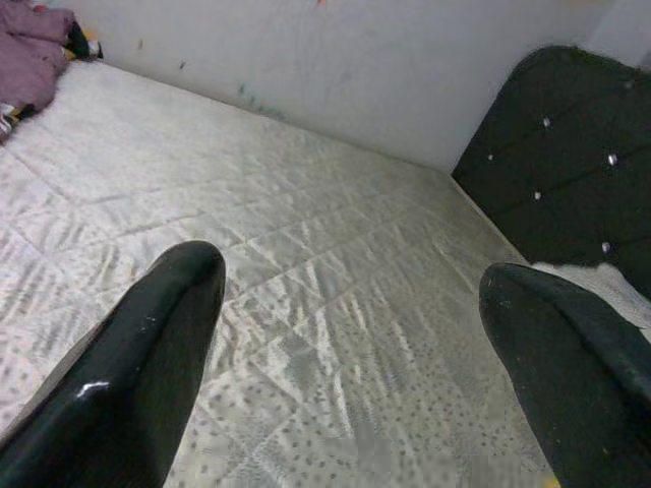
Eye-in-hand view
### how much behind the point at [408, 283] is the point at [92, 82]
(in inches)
7.1 in

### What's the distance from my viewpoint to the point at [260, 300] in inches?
25.5 in

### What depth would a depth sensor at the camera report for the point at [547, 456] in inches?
3.0 in

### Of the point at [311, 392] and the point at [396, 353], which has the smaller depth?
the point at [311, 392]

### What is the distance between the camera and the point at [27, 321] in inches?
18.6 in

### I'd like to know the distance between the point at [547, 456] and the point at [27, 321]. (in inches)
21.8 in

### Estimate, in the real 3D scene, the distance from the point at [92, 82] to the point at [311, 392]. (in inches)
38.5 in

